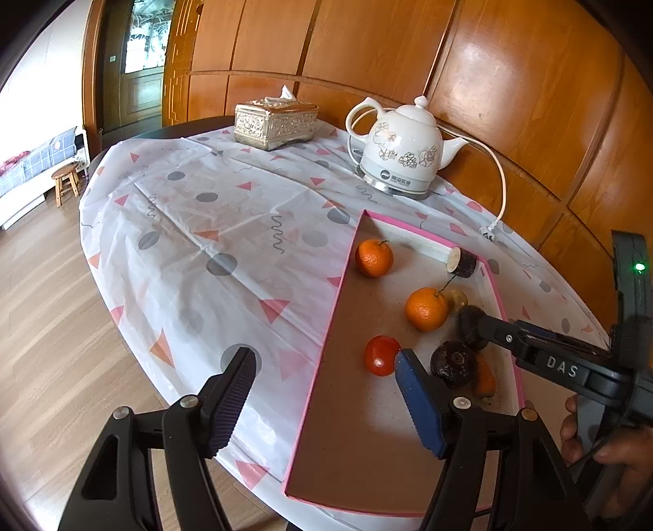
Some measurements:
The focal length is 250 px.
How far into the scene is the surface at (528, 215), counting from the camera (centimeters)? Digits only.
39.9

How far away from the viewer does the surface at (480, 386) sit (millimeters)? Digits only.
175

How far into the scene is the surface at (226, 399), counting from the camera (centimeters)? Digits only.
7.9

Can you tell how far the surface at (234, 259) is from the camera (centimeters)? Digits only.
23.2

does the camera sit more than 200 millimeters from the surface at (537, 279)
Yes.

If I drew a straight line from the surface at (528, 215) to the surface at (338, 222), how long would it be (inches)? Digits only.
17.5

